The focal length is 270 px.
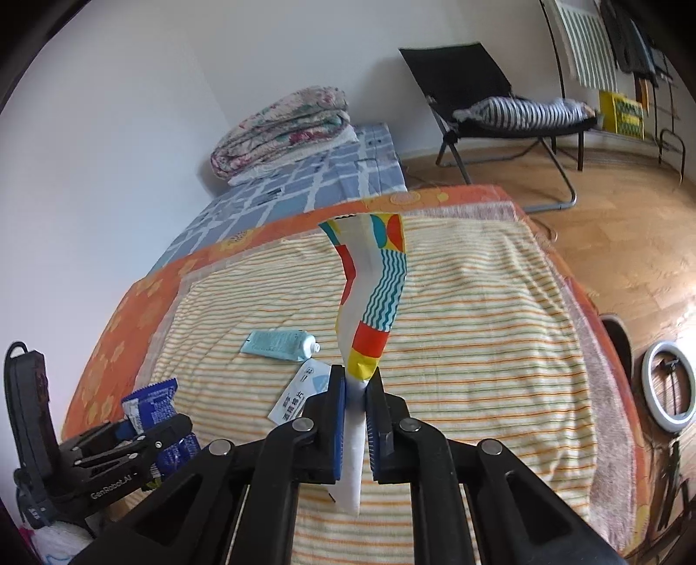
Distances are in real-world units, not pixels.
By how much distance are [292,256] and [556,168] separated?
5.103ft

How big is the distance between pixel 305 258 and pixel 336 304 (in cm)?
12.7

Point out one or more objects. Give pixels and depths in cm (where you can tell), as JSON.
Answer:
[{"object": "ring light", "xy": [668, 391]}, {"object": "light blue tube", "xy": [280, 344], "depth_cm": 29.3}, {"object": "black folding chair", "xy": [467, 74]}, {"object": "white sachet", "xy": [300, 393]}, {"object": "blue wrapper", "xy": [150, 401], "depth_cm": 17.0}]

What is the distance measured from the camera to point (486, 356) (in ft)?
0.739

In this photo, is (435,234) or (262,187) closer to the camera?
(435,234)

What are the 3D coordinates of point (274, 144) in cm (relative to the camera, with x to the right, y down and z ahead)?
(-36.3, -76.6, 109.4)

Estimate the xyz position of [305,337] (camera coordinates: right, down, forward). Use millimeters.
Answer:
(-46, 36, 274)

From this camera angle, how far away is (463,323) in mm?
257

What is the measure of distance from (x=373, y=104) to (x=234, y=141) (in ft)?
2.869

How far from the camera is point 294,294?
0.360 m

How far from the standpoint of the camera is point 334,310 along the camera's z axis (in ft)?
1.048

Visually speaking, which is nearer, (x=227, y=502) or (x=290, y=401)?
(x=227, y=502)

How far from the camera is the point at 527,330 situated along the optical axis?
0.736ft

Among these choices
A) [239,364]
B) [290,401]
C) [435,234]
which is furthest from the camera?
[435,234]

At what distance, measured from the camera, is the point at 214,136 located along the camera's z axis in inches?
50.62

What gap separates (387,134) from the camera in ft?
3.471

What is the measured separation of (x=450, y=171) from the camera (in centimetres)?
125.6

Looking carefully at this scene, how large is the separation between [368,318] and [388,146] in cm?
98.5
